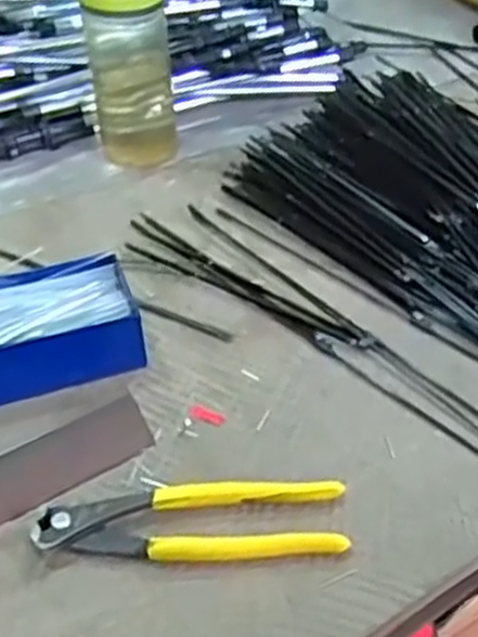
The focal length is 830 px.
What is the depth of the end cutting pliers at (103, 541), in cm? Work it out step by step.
Edge pixels: (30, 541), (350, 541)
Physical size across the line of sight ≈ 17.4 cm
Size in pixels = 350 − 30 = 320 px
Depth = focal length × physical size / size in pixels = 830 × 17.4 / 320 = 45.1 cm
